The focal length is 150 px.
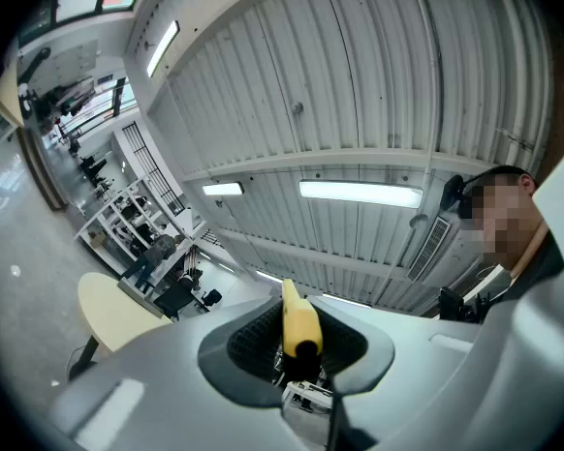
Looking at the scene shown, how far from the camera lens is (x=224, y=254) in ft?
21.664

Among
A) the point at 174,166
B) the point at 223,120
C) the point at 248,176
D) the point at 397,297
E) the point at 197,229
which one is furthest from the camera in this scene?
the point at 197,229

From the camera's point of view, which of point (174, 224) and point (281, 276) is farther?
point (281, 276)

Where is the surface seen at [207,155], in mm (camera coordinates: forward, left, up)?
(2517, 1439, 1343)

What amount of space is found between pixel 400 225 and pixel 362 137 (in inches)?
48.45

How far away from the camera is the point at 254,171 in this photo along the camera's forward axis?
2.263 meters

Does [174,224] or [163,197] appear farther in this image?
[163,197]

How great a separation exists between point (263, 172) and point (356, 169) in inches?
53.29

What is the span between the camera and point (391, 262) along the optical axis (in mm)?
2099

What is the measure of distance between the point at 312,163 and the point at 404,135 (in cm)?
97.0

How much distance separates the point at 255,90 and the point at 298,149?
892 millimetres

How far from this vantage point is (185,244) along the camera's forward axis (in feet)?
11.831

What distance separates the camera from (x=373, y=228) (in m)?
1.874

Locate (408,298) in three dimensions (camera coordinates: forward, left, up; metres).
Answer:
(2.507, -2.903, -1.727)

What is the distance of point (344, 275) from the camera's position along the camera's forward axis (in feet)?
10.026

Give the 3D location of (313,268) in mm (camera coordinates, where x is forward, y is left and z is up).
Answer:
(3512, -776, -1080)

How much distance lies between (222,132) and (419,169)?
264.1 cm

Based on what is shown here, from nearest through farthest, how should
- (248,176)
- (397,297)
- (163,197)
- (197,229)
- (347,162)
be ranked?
(347,162)
(248,176)
(397,297)
(197,229)
(163,197)

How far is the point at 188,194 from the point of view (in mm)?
3725

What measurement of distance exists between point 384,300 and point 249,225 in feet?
13.044

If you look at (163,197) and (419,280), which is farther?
(163,197)

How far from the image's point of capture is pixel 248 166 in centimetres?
198.8

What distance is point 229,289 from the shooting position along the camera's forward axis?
6.497m
